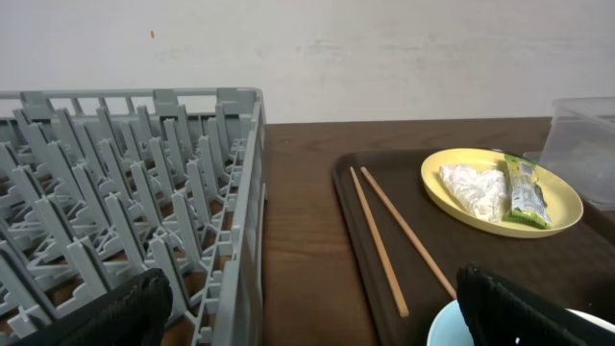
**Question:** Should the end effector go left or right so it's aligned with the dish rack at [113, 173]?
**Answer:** left

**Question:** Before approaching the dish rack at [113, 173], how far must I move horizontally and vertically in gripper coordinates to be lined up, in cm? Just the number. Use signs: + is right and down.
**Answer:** (-22.3, 8.2)

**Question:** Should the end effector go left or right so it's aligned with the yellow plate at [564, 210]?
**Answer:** right

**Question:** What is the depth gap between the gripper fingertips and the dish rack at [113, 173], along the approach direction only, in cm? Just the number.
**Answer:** 24.5

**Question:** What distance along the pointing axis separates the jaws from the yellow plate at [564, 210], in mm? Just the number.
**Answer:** 240

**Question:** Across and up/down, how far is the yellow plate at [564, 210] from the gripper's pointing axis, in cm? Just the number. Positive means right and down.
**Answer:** (30.1, 12.7)

